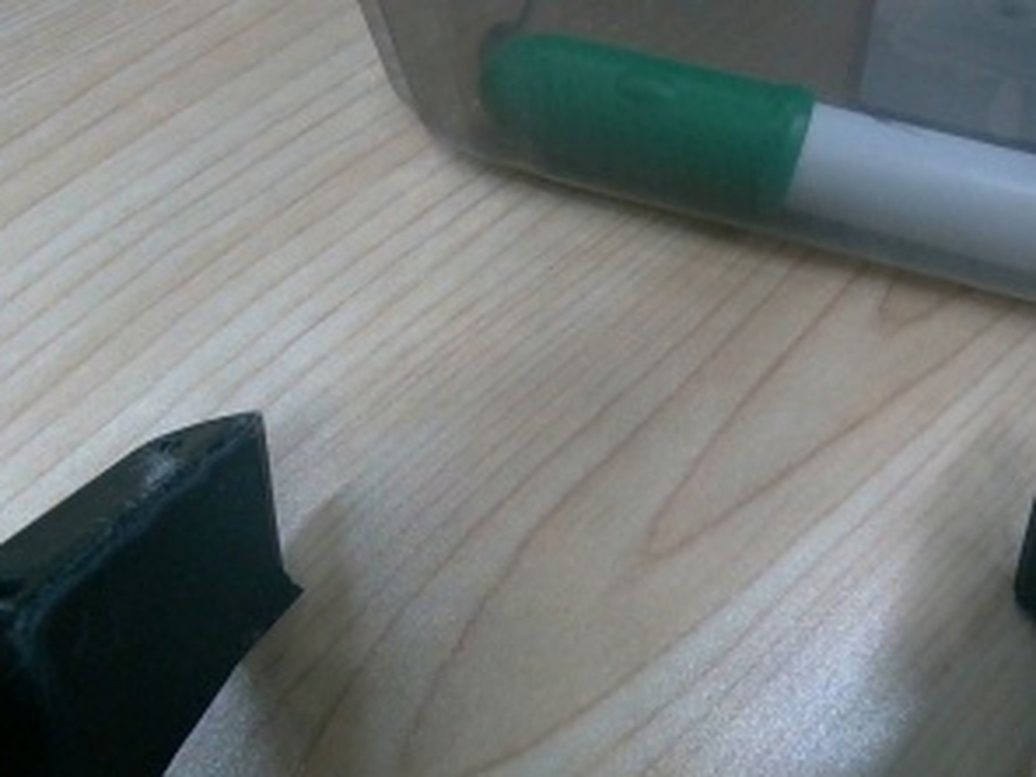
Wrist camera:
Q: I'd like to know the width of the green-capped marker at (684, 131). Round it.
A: 2 cm
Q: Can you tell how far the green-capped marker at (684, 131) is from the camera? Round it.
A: 10 cm
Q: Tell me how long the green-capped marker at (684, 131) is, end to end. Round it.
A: 5 cm
